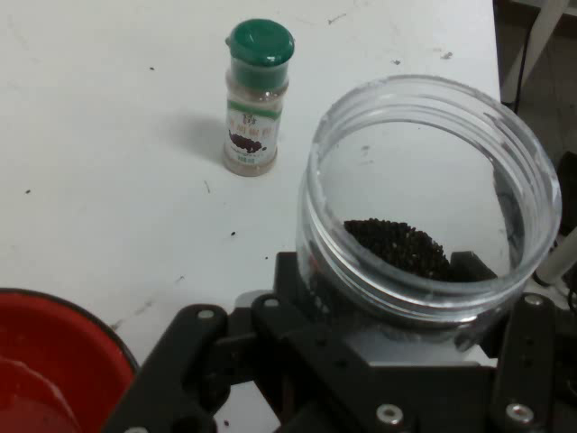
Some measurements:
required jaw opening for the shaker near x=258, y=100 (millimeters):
34
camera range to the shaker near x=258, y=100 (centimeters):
32.1
